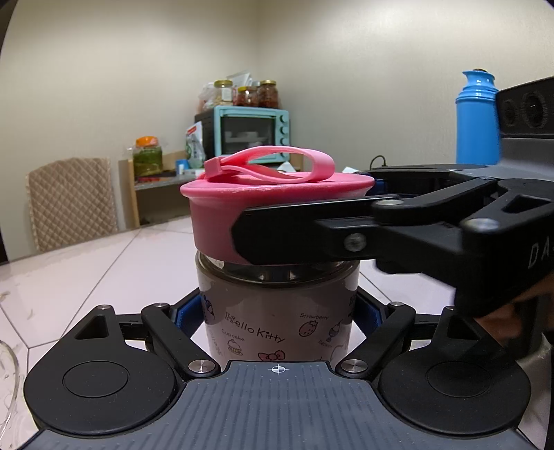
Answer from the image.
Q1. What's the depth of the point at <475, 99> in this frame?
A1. About 12.5 inches

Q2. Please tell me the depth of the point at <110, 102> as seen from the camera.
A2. About 36.0 inches

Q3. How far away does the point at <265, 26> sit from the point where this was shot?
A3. About 47.7 inches

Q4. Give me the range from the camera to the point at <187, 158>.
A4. About 44.8 inches

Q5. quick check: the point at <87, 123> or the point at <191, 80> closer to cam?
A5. The point at <87, 123>

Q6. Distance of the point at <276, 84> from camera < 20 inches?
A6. No

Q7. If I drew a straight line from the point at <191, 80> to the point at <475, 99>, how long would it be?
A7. About 49.8 inches

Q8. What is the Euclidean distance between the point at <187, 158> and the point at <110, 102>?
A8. About 19.2 inches

